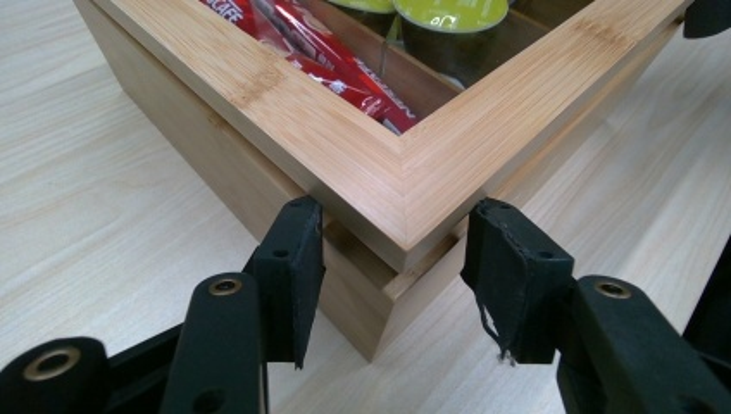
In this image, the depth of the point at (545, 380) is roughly 15.9 centimeters.
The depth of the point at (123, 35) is 16.0 centimeters.
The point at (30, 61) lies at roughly 25.1 centimeters from the camera.
